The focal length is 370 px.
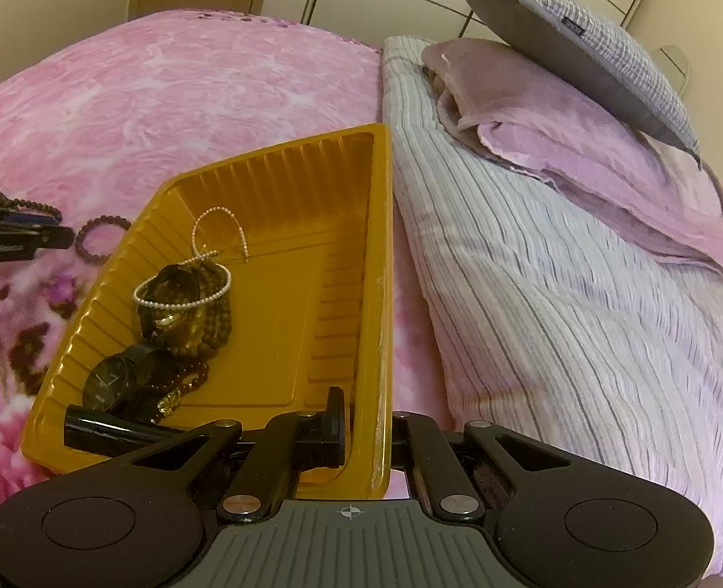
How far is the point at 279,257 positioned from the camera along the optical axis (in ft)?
0.91

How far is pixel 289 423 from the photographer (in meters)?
0.09

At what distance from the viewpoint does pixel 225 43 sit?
2.388 feet

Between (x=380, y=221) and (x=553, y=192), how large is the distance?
0.31 meters

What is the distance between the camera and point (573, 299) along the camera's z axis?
25.0cm

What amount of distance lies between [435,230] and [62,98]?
0.62 meters

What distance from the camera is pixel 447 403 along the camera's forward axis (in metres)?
0.28

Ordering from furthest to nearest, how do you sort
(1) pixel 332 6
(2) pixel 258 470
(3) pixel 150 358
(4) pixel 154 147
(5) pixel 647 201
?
(1) pixel 332 6, (5) pixel 647 201, (4) pixel 154 147, (3) pixel 150 358, (2) pixel 258 470

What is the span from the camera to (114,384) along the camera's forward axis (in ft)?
0.57

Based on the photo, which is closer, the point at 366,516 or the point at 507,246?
the point at 366,516

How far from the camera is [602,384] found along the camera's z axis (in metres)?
0.18

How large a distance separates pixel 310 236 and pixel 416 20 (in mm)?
2102

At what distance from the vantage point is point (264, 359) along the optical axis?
0.21 metres

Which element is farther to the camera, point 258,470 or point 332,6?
point 332,6

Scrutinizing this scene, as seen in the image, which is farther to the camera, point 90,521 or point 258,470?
point 258,470

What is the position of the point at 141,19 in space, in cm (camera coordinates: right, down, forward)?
(-64.9, -84.0, 73.5)

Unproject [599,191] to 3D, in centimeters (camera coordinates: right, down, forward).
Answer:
(33.5, -14.5, 42.9)

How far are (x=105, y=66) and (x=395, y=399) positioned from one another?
31.21 inches

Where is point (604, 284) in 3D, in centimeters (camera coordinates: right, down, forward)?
(21.3, -1.0, 27.5)

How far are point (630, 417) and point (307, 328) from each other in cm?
20.5

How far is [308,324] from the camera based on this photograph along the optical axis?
0.732ft

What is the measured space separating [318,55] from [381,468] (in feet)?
3.27

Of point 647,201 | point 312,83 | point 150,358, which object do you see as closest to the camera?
point 150,358
